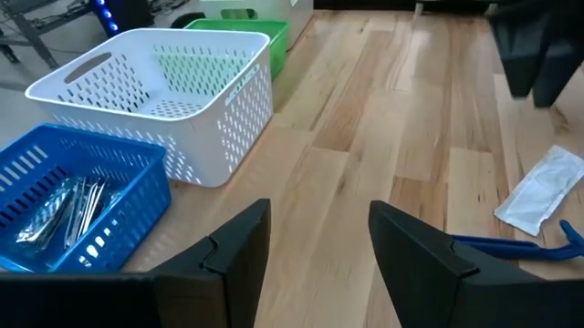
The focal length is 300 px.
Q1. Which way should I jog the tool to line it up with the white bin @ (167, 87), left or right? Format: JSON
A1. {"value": "left"}

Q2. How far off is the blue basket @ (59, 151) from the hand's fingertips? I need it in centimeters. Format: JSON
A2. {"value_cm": 30}

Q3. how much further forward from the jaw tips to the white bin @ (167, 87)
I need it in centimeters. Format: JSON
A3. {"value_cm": 30}

